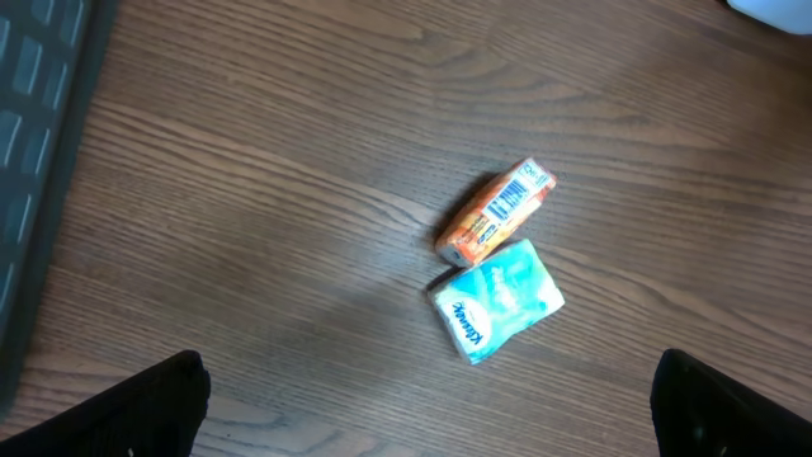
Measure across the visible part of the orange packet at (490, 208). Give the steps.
Physical span: about 3.2 cm
Opposite edges: (476, 194), (513, 231)
Span in pixels = sqrt((513 - 476)^2 + (231 - 194)^2) = 52 px
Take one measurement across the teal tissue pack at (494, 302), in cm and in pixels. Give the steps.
Physical span: about 7.4 cm
Opposite edges: (449, 329), (547, 272)
Span in pixels = sqrt((547 - 449)^2 + (329 - 272)^2) = 113 px
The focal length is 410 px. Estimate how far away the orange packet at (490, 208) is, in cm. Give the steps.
Depth = focal length * physical span / span in pixels = 410 * 3.2 / 52 = 25.2 cm
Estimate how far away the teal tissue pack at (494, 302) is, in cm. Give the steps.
Depth = focal length * physical span / span in pixels = 410 * 7.4 / 113 = 26.8 cm
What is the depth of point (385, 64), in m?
0.294
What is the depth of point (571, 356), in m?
0.297
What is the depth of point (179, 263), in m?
0.268
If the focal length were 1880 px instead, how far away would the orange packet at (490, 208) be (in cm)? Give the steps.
Depth = focal length * physical span / span in pixels = 1880 * 3.2 / 52 = 115.7 cm
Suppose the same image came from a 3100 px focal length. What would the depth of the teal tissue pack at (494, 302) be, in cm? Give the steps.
Depth = focal length * physical span / span in pixels = 3100 * 7.4 / 113 = 203.0 cm
